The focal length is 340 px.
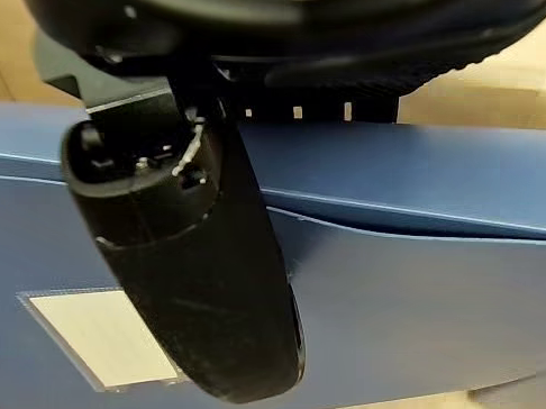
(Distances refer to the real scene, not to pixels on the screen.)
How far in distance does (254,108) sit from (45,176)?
56 millimetres

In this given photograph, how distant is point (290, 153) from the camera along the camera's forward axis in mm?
91

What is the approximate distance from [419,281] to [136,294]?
0.073m

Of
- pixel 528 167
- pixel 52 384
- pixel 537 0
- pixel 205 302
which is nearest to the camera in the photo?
pixel 537 0

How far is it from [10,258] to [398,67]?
0.118m

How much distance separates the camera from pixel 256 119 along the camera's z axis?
0.097 m

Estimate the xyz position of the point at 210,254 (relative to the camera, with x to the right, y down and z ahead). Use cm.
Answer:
(-1.1, 0.9, 6.3)

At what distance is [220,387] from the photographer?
8.7cm

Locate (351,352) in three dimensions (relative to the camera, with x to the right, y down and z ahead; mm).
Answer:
(29, 54, 127)

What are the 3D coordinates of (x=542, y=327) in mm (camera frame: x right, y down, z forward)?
(86, 39, 108)

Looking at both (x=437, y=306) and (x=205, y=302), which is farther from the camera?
(x=437, y=306)

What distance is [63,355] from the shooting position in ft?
0.463

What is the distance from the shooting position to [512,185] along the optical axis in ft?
0.283

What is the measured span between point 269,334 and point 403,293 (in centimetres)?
4.5

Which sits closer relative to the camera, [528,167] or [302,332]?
[528,167]

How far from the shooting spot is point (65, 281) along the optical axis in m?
0.111

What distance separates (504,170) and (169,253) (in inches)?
3.38

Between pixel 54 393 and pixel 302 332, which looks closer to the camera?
pixel 302 332

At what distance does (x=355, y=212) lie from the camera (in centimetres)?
8.3

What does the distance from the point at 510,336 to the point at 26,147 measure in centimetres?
15.5

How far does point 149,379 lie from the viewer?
0.509 ft

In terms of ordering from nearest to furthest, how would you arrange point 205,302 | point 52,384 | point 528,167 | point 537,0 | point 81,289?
point 537,0
point 205,302
point 528,167
point 81,289
point 52,384

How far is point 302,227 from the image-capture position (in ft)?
0.280
